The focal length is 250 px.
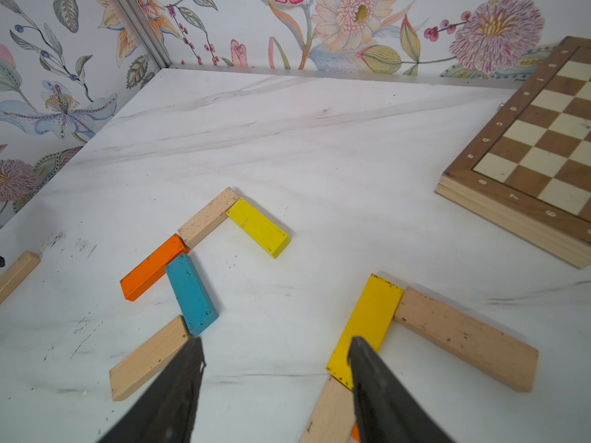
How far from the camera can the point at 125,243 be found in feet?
1.139

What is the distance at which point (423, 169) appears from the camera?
1.006 feet

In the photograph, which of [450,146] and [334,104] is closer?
[450,146]

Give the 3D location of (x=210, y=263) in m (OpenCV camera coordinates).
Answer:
(-0.108, 0.048, 0.304)

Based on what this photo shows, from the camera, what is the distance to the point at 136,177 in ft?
1.365

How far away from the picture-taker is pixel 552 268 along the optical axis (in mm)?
234

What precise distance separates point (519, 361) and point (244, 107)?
1.508ft

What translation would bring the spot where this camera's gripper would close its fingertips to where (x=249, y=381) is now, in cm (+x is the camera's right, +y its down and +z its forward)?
(-3.6, 9.2, 13.8)

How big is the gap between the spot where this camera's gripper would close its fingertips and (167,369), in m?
0.038

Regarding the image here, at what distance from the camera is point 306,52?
463 mm

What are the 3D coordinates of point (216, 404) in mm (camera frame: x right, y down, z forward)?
(-75, 158, 230)

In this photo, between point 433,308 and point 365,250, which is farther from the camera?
point 365,250

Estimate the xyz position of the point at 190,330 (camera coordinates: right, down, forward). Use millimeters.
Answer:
(-110, 105, 251)

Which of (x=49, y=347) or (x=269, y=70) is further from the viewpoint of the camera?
(x=269, y=70)

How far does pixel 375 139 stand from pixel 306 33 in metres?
0.247

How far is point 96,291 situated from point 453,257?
1.408 ft

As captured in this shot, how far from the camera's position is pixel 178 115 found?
484 millimetres

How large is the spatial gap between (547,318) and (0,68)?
0.847m

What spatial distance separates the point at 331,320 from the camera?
0.809 ft

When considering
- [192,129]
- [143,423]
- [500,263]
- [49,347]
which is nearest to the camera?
[143,423]

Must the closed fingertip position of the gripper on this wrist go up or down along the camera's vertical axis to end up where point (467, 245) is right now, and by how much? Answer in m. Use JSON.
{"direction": "up", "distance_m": 0.026}

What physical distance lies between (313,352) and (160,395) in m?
0.189

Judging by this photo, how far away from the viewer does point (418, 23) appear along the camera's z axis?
0.368 meters

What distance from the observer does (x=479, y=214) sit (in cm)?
26.4

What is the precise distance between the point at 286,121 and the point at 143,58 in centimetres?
50.7

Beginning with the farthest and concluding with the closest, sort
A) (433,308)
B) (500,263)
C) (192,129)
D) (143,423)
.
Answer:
(192,129), (500,263), (433,308), (143,423)

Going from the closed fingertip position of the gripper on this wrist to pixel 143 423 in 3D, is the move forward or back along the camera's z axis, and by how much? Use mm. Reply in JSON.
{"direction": "back", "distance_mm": 37}
